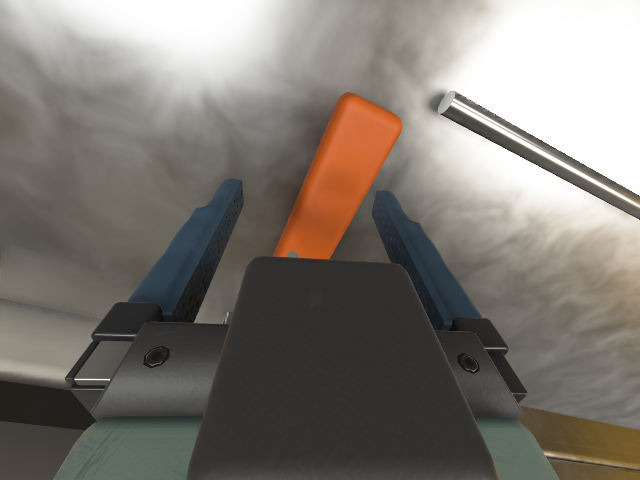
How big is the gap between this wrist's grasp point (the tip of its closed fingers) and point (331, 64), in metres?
0.093

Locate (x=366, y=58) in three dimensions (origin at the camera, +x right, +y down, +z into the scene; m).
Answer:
(0.031, -0.121, 0.178)

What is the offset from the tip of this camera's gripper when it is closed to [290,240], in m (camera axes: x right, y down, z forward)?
(-0.017, 0.027, 0.044)

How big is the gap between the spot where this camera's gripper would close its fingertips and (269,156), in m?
0.069

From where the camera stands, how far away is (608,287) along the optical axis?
1.026 ft

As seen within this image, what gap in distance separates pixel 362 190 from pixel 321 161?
35 mm

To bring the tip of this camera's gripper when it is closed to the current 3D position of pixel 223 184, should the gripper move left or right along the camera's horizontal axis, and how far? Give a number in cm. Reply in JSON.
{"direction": "left", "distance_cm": 4.7}

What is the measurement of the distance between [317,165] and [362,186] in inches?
1.36

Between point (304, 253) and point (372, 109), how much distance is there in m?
0.115

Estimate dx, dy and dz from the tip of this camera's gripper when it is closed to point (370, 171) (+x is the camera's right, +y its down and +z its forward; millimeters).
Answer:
(40, -20, 14)

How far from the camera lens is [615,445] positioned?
2.670 ft

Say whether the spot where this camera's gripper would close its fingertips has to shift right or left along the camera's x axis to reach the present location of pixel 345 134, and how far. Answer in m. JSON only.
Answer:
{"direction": "right", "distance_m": 0.022}

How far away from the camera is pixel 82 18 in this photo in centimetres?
16.1

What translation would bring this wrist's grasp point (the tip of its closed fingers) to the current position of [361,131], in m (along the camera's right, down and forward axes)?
(0.032, -0.041, -0.001)

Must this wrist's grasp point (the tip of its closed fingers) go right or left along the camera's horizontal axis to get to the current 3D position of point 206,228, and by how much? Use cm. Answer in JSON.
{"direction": "left", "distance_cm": 4.1}

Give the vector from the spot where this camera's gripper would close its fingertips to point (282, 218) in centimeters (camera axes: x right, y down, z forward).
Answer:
(-2.8, 0.7, 7.8)

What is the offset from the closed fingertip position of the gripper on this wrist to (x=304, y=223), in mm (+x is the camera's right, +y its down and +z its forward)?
(-5, 14, 35)

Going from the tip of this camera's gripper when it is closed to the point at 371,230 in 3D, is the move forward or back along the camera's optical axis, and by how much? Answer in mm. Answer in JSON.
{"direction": "forward", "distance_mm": 89}

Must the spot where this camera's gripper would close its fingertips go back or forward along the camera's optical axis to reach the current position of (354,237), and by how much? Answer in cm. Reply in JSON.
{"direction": "forward", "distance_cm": 9.3}

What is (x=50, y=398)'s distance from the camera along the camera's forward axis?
0.247 meters
